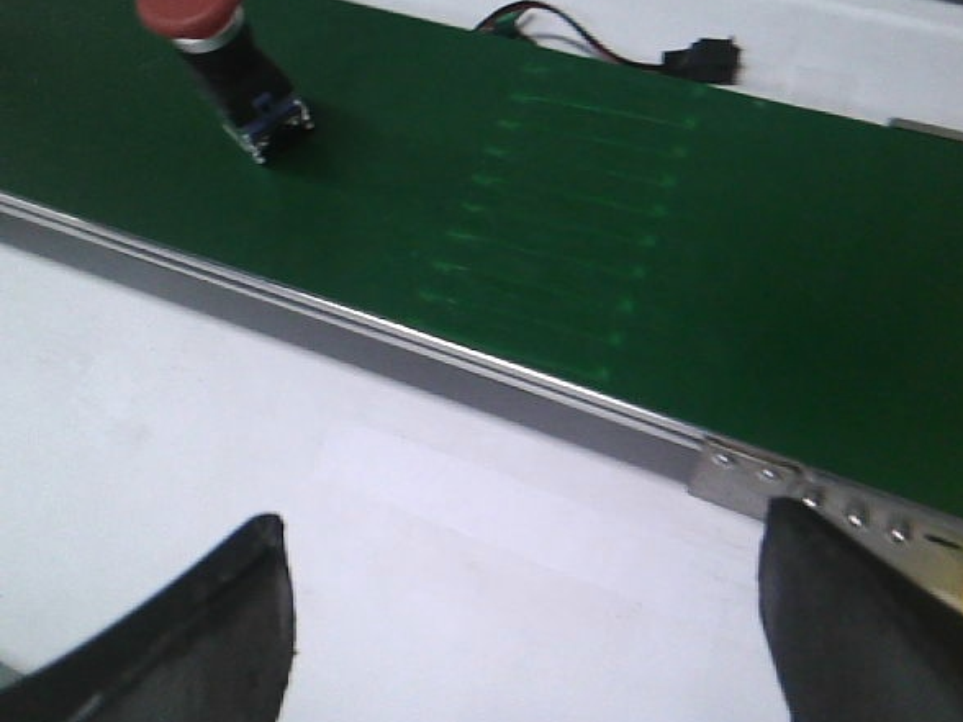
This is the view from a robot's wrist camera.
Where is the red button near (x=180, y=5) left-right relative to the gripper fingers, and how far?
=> 11.6 centimeters left.
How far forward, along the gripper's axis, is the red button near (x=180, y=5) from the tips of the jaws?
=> Approx. 19.1 centimeters.
